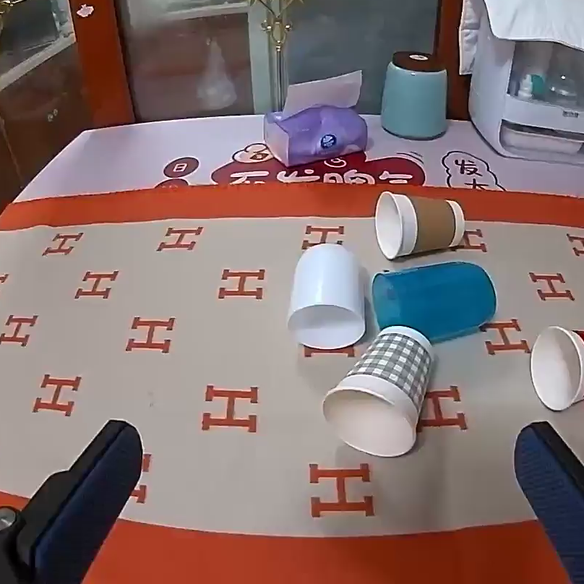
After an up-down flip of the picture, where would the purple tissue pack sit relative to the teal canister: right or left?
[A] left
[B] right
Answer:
A
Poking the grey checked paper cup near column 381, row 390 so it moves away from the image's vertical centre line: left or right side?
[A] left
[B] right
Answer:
A
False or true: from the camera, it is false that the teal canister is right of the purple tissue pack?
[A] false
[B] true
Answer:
A
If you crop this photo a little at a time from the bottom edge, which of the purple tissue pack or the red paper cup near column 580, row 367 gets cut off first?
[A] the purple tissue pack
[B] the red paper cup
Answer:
B
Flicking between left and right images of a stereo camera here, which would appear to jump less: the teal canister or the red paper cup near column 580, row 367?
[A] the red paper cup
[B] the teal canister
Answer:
B
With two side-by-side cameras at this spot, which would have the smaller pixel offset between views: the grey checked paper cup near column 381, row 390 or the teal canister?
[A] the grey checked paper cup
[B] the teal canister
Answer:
B
